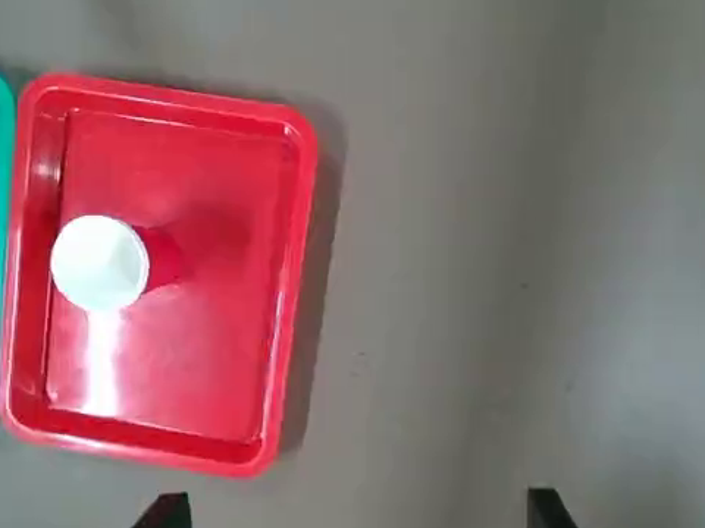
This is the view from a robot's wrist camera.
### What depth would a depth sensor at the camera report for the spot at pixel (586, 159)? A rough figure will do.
0.49 meters

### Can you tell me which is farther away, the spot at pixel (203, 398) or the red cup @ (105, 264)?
The spot at pixel (203, 398)

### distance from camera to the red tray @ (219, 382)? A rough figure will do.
0.54 meters

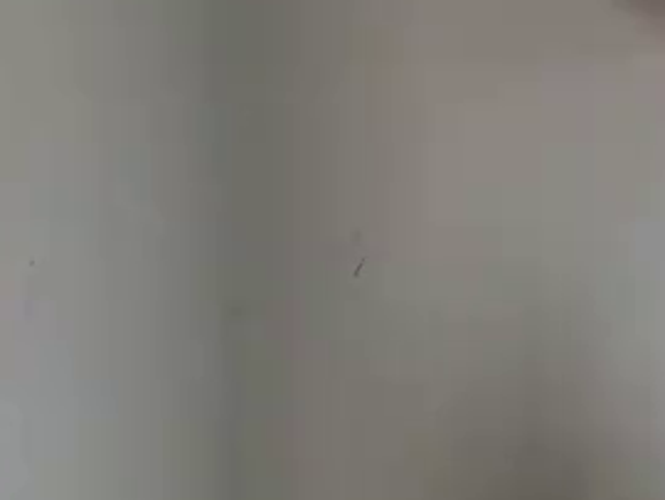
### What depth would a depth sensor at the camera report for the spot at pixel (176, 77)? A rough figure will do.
0.55 meters

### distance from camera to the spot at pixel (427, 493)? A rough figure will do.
0.56 meters

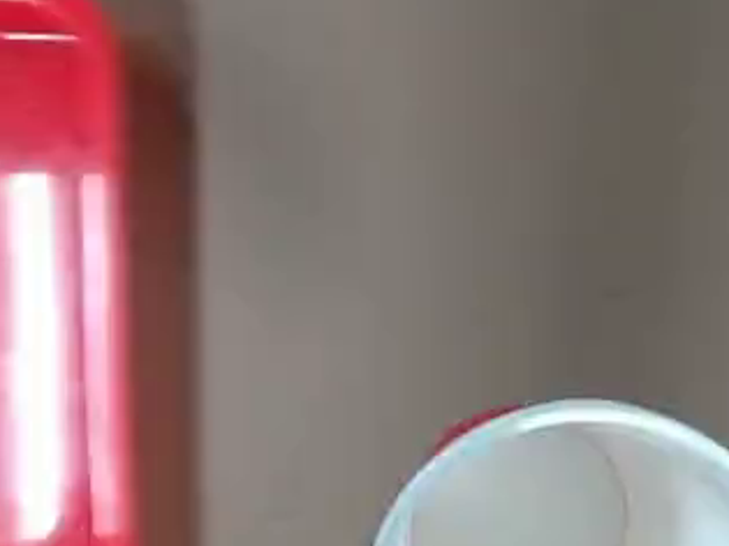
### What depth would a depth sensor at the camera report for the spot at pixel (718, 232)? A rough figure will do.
0.34 meters

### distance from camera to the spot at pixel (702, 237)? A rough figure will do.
0.34 meters

